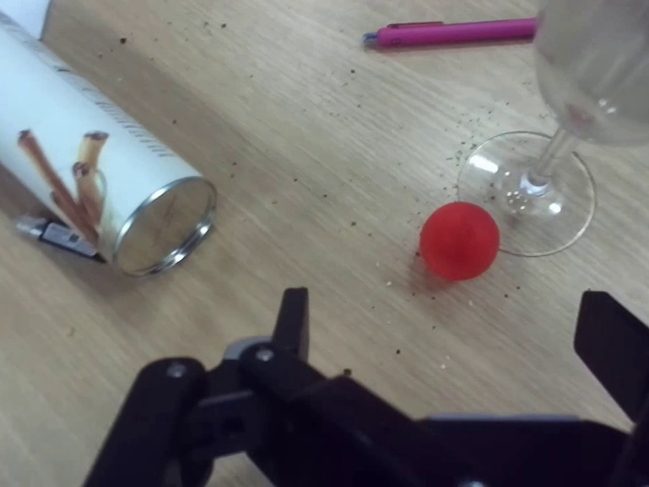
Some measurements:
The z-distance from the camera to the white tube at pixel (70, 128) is 27.7 centimeters.
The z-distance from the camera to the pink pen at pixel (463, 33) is 32.9 centimeters.
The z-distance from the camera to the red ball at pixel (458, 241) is 25.4 centimeters.
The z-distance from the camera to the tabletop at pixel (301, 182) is 32.0 centimeters.
